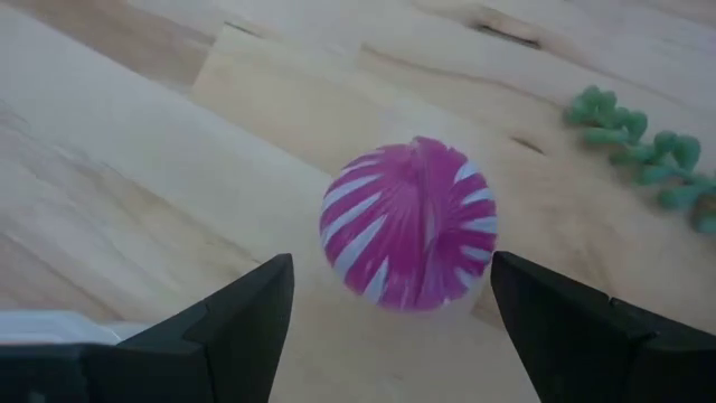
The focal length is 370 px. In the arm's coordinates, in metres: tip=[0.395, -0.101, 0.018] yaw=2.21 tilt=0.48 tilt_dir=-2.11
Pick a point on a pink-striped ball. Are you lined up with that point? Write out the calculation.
Pink-striped ball: at (408, 224)
Going straight down, the gripper lands at: (394, 265)
Error right in the picture ≈ 0.005 m
Error up in the picture ≈ 0.011 m
Picture right, in the arm's axes = (cos(yaw), sin(yaw)) = (cos(2.21), sin(2.21)) = (-0.597, 0.803)
Picture up, in the arm's axes = (-sin(yaw), cos(yaw)) = (-0.803, -0.597)
Move = error right × picture right + error up × picture up = 0.005 × (-0.597, 0.803) + 0.011 × (-0.803, -0.597) = (-0.012, -0.003) m
Target = tip + move = (0.395, -0.101) + (-0.012, -0.003) = (0.383, -0.104) m
Length of the move = √((-0.012)² + (-0.003)²) = 0.012 m
Lined up (within 0.02 m)? 0.012 < 0.02, so yes
